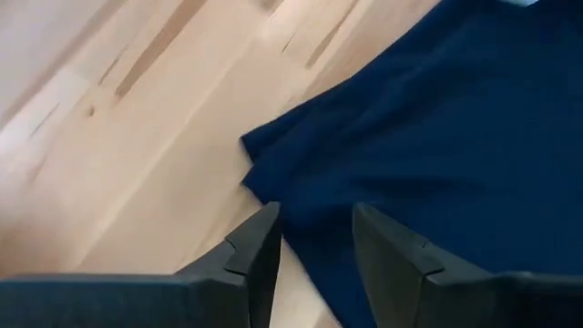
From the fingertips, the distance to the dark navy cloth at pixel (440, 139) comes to 14 cm.
